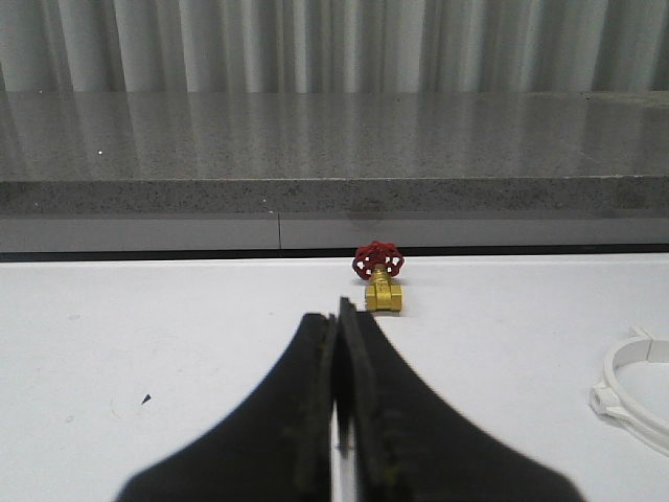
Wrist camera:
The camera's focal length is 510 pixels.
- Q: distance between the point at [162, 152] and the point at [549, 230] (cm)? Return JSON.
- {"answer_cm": 47.8}
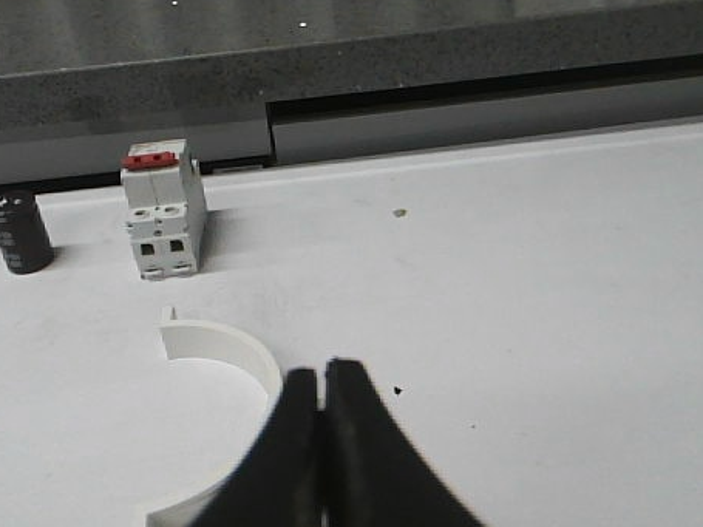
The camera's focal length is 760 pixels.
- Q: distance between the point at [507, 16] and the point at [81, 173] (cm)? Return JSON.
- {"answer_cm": 33.6}
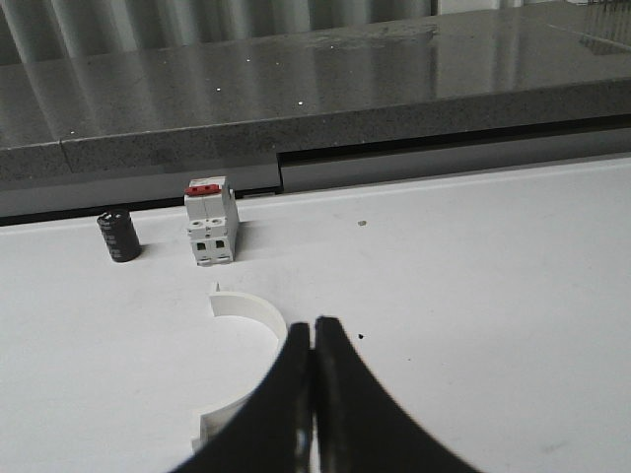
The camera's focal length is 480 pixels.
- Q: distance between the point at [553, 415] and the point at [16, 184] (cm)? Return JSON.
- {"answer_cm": 58.3}
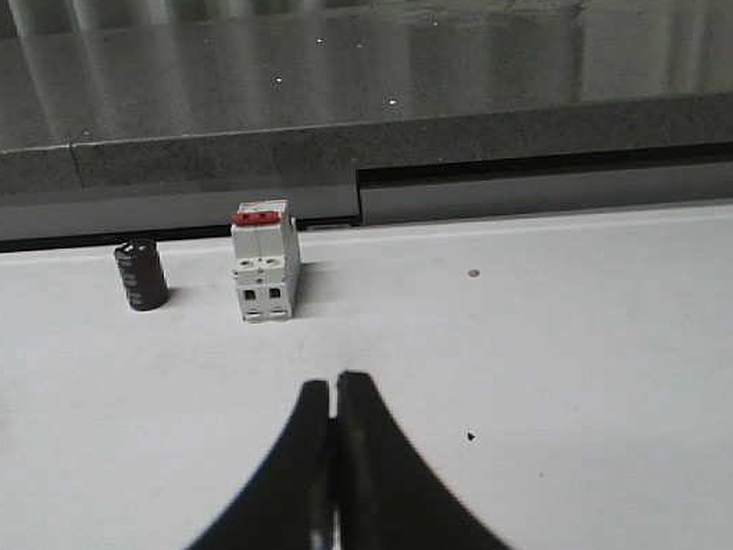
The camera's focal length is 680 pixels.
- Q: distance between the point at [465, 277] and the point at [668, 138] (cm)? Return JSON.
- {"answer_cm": 19.2}
